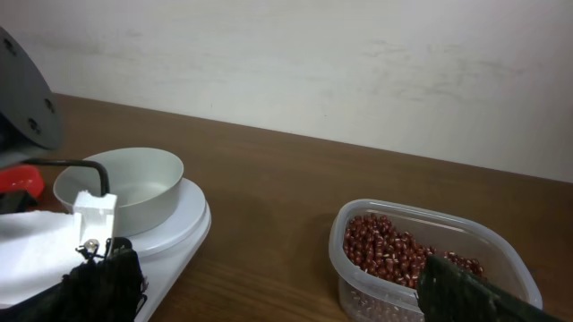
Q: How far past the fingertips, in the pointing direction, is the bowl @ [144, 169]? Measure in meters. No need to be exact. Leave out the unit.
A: 0.25
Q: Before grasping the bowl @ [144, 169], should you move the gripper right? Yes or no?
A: No
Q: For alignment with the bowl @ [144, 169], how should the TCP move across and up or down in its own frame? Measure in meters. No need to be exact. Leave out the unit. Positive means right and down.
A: [-0.17, 0.09]
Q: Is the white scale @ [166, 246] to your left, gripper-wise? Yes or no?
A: Yes
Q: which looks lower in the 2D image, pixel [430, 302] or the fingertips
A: Pixel [430, 302]
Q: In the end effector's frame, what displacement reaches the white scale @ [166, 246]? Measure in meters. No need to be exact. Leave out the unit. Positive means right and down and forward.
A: [-0.12, 0.13, 0.15]
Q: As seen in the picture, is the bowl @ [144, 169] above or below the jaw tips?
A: Above
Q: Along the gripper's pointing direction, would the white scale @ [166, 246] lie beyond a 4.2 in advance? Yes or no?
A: Yes
